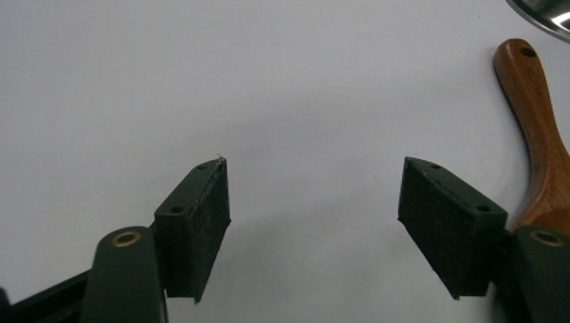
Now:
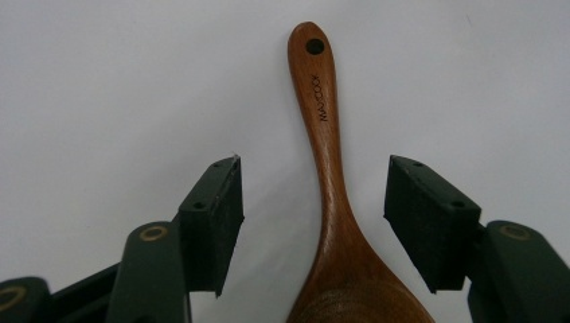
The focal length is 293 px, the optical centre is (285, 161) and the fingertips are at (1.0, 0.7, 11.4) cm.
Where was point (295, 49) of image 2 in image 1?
[510, 50]
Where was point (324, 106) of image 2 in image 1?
[540, 87]
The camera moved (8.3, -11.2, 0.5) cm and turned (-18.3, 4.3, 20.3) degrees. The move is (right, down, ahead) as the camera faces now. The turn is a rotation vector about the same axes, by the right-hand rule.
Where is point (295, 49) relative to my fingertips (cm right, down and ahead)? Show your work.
Same point in image 1: (510, 50)
Lens distortion: small
With the camera's turn undone = (510, 50) rotated by (18.3, -4.3, -20.3) degrees = (448, -154)
Parallax in y = -154 - 49 = -203 px
Pixels from centre = -154 - 161 = -315 px
Depth = (focal length × move down - pixels from centre × move ahead) / parallax = (293 × (-11.2) - (-315) × 0.5) / (-203) = (-3281.6 - (-157.5)) / (-203) = -3124.1 / (-203) = 15.4 cm
Right of the camera = (x - centre x) × depth / focal length = (295 - 285) × 15.4 / 293 = 0.5 cm
Down from the camera = (y - centre y) × depth / focal length = (49 - 161) × 15.4 / 293 = -5.9 cm
Offset = (right, down, depth) - fingertips = (0.5, -5.9, 15.4) - (1.0, 0.7, 11.4) = (-0.5, -6.6, 4.0) cm
Between the fingers? no
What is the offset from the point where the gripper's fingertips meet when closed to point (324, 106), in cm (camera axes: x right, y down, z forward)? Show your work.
Same point in image 1: (540, 87)
Lens distortion: small
With the camera's turn undone = (540, 87) rotated by (18.3, -4.3, -20.3) degrees = (486, -113)
Parallax in y = -113 - 106 = -219 px
Pixels from centre = -113 - 161 = -274 px
Depth = (focal length × move down - pixels from centre × move ahead) / parallax = (293 × (-11.2) - (-274) × 0.5) / (-219) = (-3281.6 - (-137)) / (-219) = -3144.6 / (-219) = 14.4 cm
Right of the camera = (x - centre x) × depth / focal length = (324 - 285) × 14.4 / 293 = 1.9 cm
Down from the camera = (y - centre y) × depth / focal length = (106 - 161) × 14.4 / 293 = -2.7 cm
Offset = (right, down, depth) - fingertips = (1.9, -2.7, 14.4) - (1.0, 0.7, 11.4) = (0.9, -3.4, 3.0) cm
Between the fingers? no
